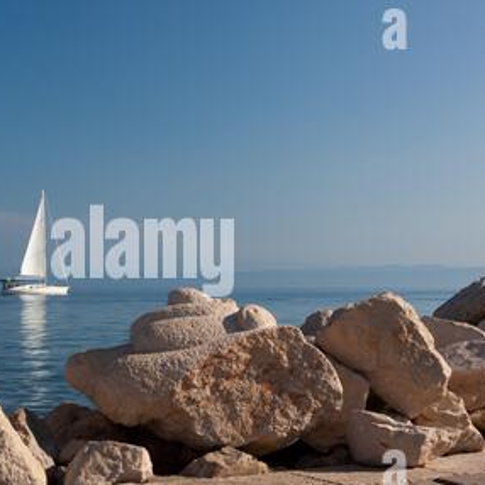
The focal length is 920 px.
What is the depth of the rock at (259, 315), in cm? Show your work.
Endpoints: (236, 323), (276, 318)
Physical span ≈ 30.1 cm
Span in the image = √((276 − 236)² + (323 − 318)²) = 40 px
Distance from the camera = focal length × physical span / span in the image = 920 × 30.1 / 40 = 692.3 cm
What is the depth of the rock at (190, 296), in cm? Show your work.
Endpoints: (167, 300), (212, 297)
Physical span ≈ 37.8 cm
Span in the image = √((212 − 167)² + (300 − 297)²) = 45 px
Distance from the camera = focal length × physical span / span in the image = 920 × 37.8 / 45 = 772.8 cm
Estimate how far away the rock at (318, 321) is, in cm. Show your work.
Endpoints: (329, 308), (304, 336)
Physical span ≈ 34.5 cm
Span in the image = √((329 − 304)² + (336 − 308)²) = 38 px
Distance from the camera = focal length × physical span / span in the image = 920 × 34.5 / 38 = 835.3 cm
